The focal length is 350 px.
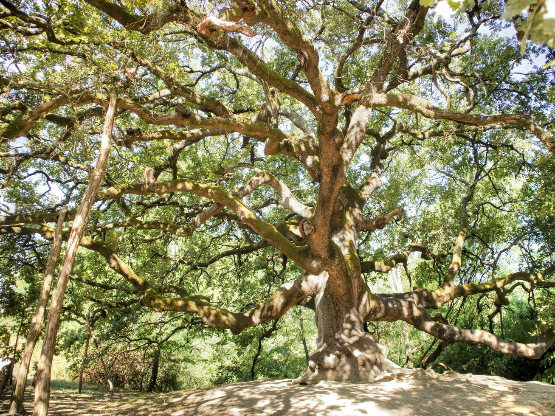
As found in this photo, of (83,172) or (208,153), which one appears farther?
(208,153)

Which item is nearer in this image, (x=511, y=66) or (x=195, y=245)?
(x=511, y=66)

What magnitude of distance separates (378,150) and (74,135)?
21.7ft

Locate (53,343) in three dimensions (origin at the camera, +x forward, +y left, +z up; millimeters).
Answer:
(3544, 2212, -1339)

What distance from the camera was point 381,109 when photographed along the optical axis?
904 centimetres

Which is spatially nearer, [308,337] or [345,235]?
[345,235]

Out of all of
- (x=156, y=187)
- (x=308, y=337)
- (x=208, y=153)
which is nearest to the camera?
(x=156, y=187)

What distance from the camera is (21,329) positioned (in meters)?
8.49

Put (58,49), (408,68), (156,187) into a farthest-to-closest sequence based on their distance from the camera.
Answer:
1. (408,68)
2. (58,49)
3. (156,187)

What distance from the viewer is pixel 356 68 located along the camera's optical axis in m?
8.33

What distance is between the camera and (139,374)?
10539mm

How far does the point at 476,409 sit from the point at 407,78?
6.35m

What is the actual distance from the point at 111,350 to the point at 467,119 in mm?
11036

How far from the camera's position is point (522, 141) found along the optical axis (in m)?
8.29

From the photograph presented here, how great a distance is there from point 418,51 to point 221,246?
7282mm

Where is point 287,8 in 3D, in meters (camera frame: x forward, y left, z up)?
(4.39, -0.13, 2.51)

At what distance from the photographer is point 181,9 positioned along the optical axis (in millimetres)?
4311

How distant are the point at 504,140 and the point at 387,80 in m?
3.44

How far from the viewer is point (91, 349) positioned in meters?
11.4

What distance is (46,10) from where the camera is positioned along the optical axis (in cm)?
646

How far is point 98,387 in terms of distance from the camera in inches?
392

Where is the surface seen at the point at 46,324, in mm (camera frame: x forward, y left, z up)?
(3571, 2295, -1158)

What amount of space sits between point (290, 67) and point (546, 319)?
25.0 ft
